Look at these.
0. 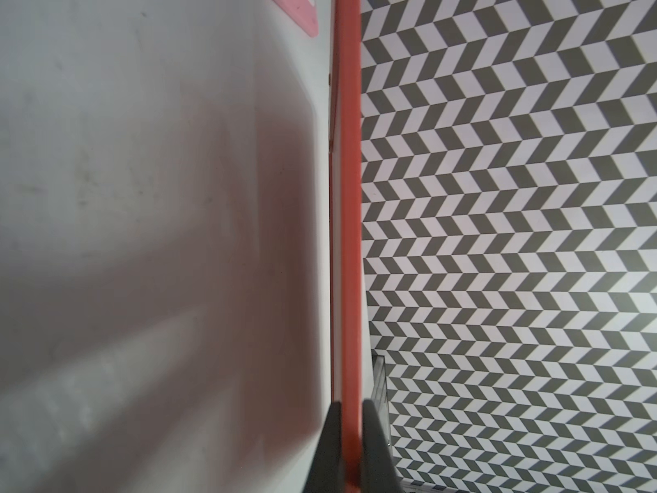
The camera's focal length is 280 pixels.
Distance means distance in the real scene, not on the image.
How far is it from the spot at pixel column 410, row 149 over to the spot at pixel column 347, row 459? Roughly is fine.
39 cm

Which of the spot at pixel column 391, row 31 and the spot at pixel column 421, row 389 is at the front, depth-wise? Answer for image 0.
the spot at pixel column 391, row 31

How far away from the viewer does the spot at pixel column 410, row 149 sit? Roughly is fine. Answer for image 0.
39 cm

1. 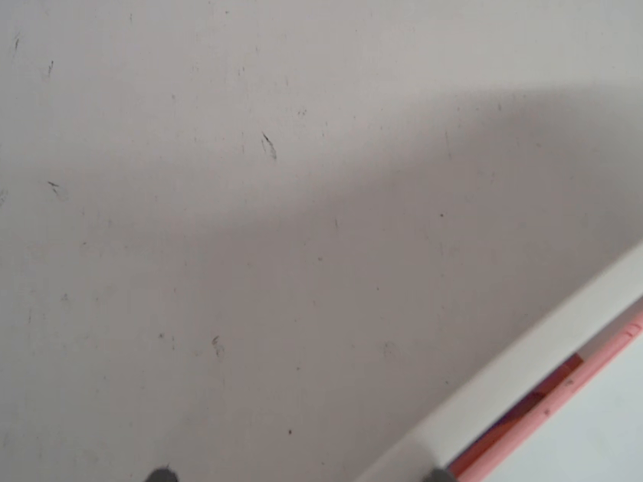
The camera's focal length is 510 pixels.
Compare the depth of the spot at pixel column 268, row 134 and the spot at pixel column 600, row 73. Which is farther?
the spot at pixel column 600, row 73

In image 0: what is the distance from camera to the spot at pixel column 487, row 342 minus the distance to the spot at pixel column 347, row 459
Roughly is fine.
37 cm

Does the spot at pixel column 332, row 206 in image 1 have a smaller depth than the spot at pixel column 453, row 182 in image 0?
yep

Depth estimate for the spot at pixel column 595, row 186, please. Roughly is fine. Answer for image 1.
20 cm

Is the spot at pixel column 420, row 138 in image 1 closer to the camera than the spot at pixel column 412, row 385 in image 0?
yep

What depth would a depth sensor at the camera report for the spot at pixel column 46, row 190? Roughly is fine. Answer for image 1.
17 cm

